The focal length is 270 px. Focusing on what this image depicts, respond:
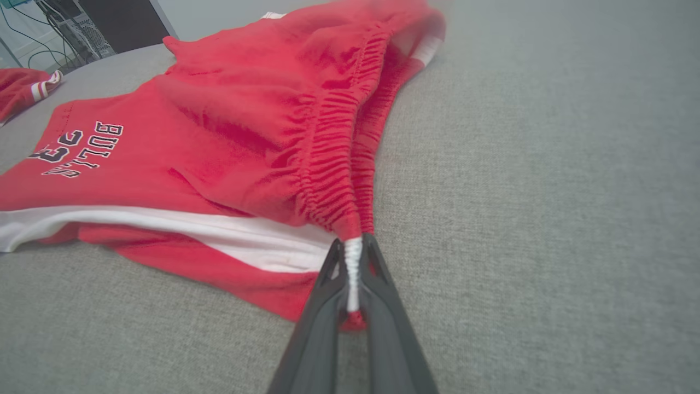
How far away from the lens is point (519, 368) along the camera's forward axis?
0.082 meters

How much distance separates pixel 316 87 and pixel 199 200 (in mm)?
87

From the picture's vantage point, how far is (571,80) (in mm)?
158

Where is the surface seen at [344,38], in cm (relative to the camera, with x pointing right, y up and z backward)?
(-0.3, 9.6, -16.5)

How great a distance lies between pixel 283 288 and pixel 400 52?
0.158 m

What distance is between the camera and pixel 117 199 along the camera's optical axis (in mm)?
136

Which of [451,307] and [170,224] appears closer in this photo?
[451,307]

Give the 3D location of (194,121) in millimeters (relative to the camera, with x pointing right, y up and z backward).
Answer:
(-97, 47, -169)

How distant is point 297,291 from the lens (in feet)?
0.344

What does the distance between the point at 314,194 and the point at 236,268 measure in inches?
1.88

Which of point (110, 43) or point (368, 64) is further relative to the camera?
point (110, 43)

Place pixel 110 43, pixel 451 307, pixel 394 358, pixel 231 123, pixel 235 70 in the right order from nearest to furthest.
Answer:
pixel 394 358 < pixel 451 307 < pixel 231 123 < pixel 235 70 < pixel 110 43

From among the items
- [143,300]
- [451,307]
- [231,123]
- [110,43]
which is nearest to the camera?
[451,307]

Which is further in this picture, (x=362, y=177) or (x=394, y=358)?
(x=362, y=177)

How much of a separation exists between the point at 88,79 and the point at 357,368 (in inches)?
18.51

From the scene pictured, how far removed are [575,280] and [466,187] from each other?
5.3 centimetres

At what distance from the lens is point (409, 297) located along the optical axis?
101 millimetres

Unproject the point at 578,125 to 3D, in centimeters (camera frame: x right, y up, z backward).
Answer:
(11.8, 3.6, -13.5)

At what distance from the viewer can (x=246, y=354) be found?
3.94 inches

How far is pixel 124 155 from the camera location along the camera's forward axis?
0.168 metres

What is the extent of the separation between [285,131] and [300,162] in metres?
0.023

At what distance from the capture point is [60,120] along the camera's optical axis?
208mm

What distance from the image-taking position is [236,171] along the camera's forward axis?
13.5 centimetres
